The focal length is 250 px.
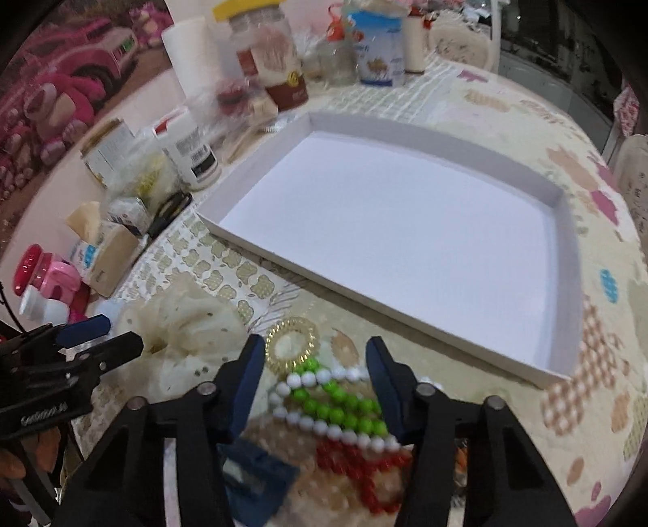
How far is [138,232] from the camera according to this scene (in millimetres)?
268

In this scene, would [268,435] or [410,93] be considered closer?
[268,435]

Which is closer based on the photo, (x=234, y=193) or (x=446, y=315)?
(x=446, y=315)

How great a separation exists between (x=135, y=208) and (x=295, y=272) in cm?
23.3

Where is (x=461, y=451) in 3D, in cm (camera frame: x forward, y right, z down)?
(10.4, 9.2, 10.7)

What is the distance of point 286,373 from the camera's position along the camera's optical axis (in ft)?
0.524

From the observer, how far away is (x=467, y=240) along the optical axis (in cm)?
17.7

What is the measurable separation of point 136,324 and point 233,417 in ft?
0.475

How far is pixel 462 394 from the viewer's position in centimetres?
12.7

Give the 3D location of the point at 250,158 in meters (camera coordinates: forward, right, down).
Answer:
(0.245, -0.068, -0.131)

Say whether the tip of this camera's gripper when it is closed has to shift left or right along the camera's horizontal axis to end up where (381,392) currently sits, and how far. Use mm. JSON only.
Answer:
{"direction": "right", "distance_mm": 27}

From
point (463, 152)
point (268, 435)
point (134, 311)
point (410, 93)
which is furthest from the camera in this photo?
point (410, 93)

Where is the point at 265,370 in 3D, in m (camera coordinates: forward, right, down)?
(0.164, -0.033, 0.065)

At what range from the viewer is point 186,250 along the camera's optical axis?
234mm

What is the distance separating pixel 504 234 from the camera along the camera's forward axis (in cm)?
17.2

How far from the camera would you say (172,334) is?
15.9 cm

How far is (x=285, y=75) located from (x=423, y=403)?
467mm

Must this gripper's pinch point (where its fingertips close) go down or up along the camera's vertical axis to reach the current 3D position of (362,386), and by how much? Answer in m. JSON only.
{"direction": "down", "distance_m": 0.033}

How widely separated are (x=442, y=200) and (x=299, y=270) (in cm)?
15.1

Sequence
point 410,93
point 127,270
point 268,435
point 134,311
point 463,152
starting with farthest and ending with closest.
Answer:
1. point 410,93
2. point 127,270
3. point 463,152
4. point 134,311
5. point 268,435

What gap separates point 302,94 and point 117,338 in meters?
0.462

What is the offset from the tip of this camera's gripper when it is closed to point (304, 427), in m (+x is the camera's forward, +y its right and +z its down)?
(0.006, -0.006, 0.057)

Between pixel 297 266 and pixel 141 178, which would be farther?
pixel 141 178

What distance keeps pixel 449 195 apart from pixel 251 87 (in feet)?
1.049

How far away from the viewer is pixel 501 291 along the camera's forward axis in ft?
0.495

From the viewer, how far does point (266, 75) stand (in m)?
0.309

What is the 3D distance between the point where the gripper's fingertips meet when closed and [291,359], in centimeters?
4.3
